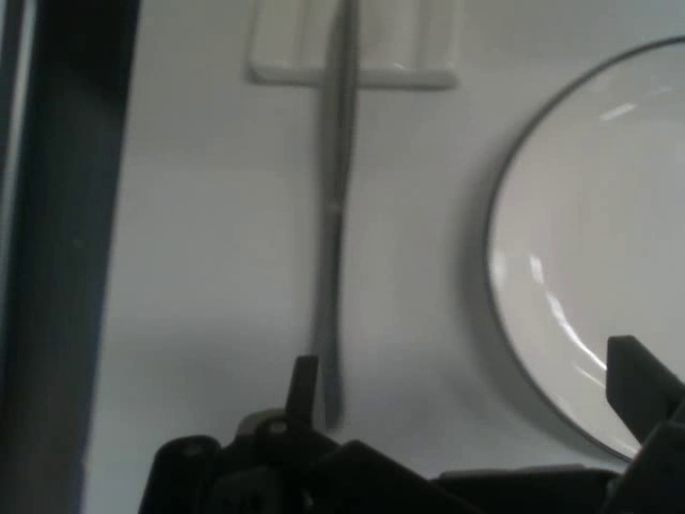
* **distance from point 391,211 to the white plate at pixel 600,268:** 10 centimetres.
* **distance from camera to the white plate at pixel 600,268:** 30 centimetres.
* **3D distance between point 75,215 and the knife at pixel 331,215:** 33 centimetres.
